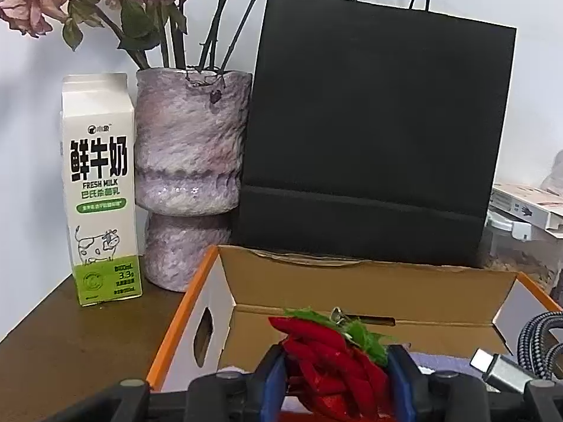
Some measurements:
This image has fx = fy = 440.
- Measuring x from the photo's centre, increasing to the right, is the open orange cardboard box at pixel (175, 331)'s horizontal error positive or negative?
- negative
- For a grab at the centre of this view, which way would the grab be too far relative to the open orange cardboard box at pixel (175, 331), right or left?
- right
- From the camera's own point of view, is the black paper bag at pixel (377, 130) toward its left or right?
- right
- In which direction, left or right, would the black paper bag at pixel (377, 130) travel across the frame if it were taken away from the middle?
- right
